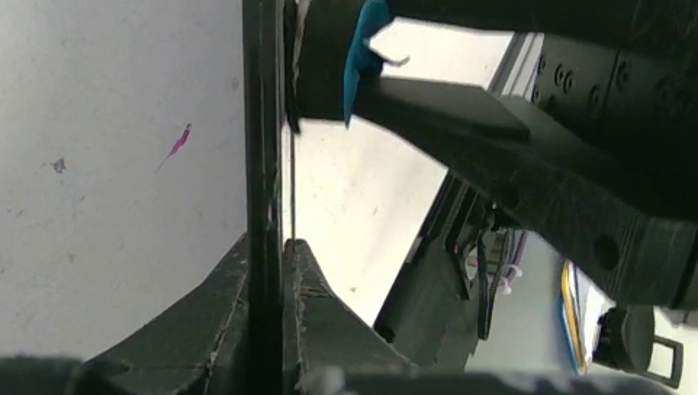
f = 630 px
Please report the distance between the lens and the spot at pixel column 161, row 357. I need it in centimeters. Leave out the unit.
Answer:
7.7
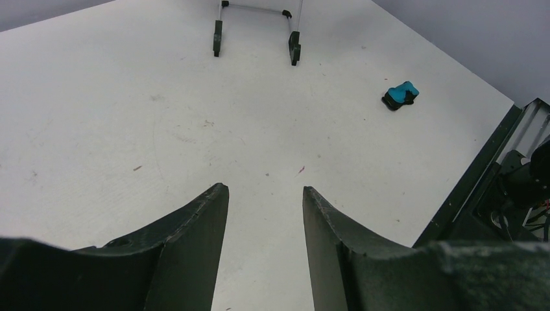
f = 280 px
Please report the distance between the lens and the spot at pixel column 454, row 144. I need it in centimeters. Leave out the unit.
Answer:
53.2
